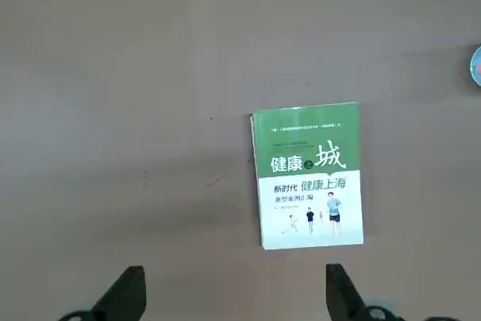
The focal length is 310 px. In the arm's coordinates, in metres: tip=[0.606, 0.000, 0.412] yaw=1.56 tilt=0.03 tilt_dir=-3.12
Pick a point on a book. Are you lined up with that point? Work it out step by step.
Book: pixel (305, 145)
Spot straight below the gripper: (251, 169)
Error right in the image: about 0.092 m
Error up in the image: about 0.045 m
Image right, in the arm's axes = (cos(yaw), sin(yaw)) = (cos(1.56), sin(1.56)) = (0.011, 1.000)
Image up, in the arm's axes = (-sin(yaw), cos(yaw)) = (-1.000, 0.011)
Move = error right * image right + error up * image up = 0.092 * (0.011, 1.000) + 0.045 * (-1.000, 0.011) = (-0.044, 0.092) m
New position = tip + move = (0.606, 0.000) + (-0.044, 0.092) = (0.562, 0.092) m
Length of the move = sqrt((-0.044)^2 + 0.092^2) = 0.102 m
Lined up (within 0.02 m)? 0.102 >= 0.02, so no
